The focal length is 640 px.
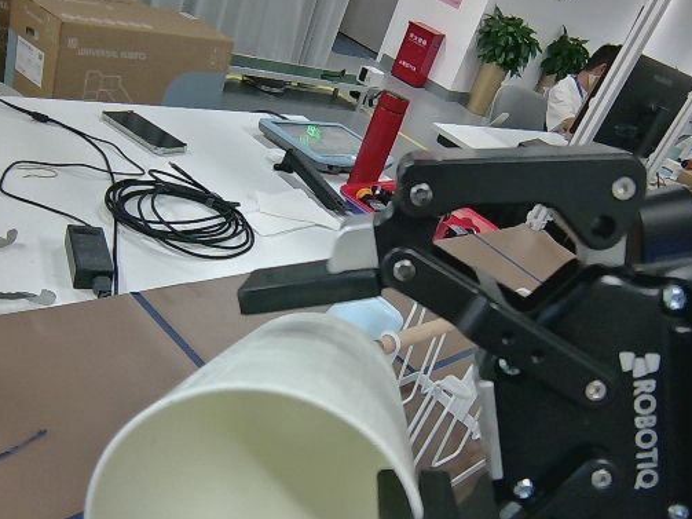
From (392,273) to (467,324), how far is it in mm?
22

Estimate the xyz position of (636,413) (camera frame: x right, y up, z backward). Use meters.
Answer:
(0.075, -0.040, -0.161)

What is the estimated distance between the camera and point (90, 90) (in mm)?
2796

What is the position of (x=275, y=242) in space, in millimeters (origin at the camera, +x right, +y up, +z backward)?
(-117, 27, -1077)

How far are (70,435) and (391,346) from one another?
272mm

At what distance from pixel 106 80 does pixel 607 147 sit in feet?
9.761

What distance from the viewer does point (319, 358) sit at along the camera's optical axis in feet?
0.561

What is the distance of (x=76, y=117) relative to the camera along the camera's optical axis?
121.6 centimetres

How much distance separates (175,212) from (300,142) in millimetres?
485

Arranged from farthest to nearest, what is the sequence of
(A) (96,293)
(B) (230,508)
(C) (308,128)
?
(C) (308,128) → (A) (96,293) → (B) (230,508)

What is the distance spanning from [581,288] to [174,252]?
0.847 m

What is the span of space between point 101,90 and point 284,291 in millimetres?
2963

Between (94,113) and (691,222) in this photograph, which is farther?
(94,113)

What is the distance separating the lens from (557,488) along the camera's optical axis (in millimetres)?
163

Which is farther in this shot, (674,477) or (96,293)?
(96,293)

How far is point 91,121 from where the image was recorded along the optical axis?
122.9 centimetres

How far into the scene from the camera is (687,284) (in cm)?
15.4

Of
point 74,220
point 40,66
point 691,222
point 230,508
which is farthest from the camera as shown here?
point 40,66

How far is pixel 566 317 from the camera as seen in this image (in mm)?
159

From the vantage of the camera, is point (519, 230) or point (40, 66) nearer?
point (519, 230)

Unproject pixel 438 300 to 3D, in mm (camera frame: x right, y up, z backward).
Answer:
(23, -10, -156)

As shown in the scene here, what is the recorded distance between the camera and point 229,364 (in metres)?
0.163

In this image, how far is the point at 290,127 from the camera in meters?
1.517
